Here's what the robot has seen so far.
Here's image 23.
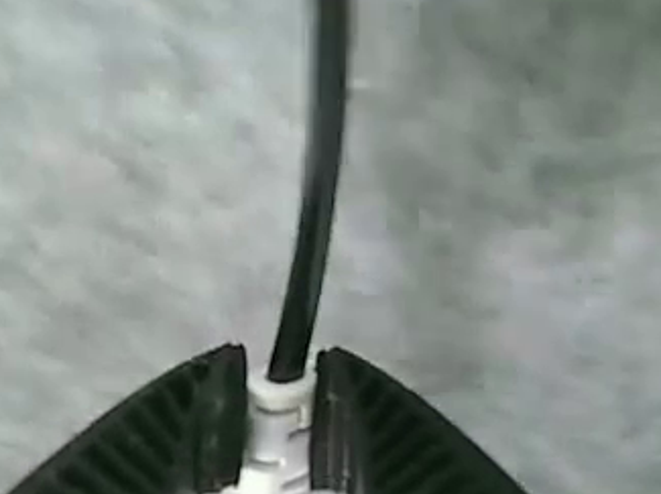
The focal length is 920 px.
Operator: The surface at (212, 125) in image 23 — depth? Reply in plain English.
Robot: It's about 14.8cm away.
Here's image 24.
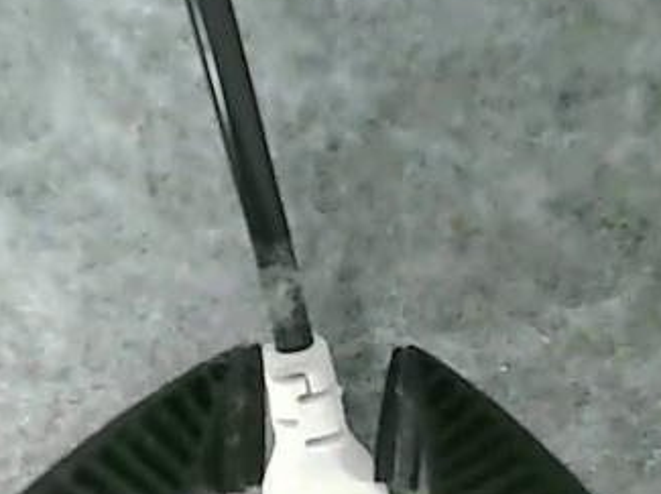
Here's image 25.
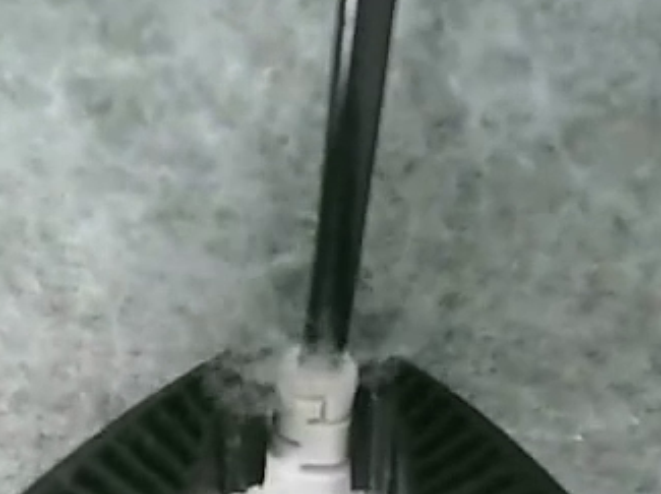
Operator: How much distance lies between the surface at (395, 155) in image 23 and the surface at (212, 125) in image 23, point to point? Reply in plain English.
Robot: About 3.0cm apart.
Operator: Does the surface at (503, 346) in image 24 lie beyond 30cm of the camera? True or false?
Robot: False.
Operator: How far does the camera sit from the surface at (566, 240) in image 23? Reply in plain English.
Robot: Its depth is about 15.5cm.
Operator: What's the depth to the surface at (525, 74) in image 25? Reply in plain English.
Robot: Roughly 10.0cm.
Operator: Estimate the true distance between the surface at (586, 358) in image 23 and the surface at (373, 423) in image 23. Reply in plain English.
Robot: About 6.9cm.
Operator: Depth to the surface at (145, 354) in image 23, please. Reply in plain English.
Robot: 17.7cm, roughly.
